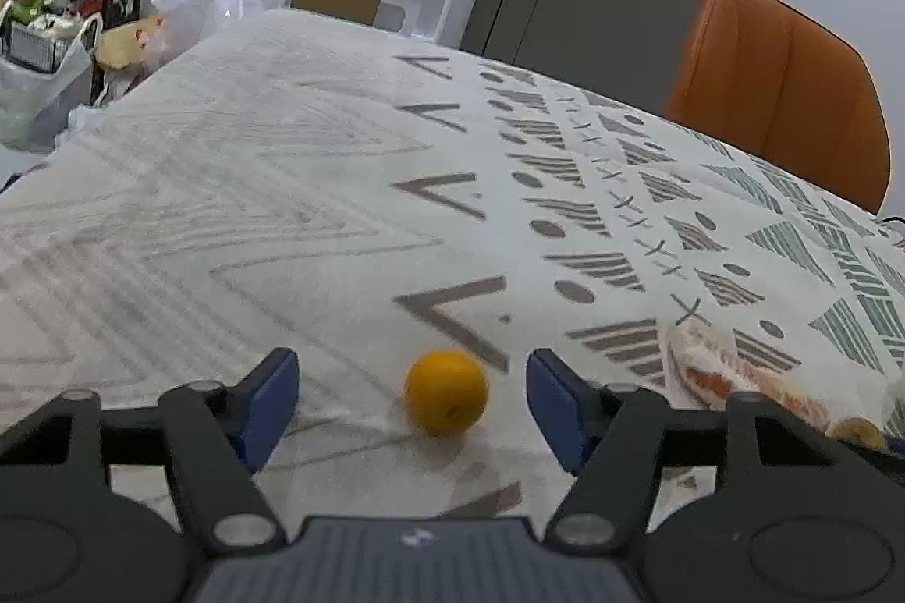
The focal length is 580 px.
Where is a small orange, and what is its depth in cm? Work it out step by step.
Position in the image: (445, 390)
Edges: (405, 392), (488, 392)
Size in the image = 488 - 405 = 83 px
Physical size ≈ 2.4 cm
Distance from the camera = focal length * physical size / size in the image = 580 * 2.4 / 83 = 16.8 cm
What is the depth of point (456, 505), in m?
0.15
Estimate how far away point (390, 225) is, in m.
0.24
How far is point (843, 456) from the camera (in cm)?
6.5
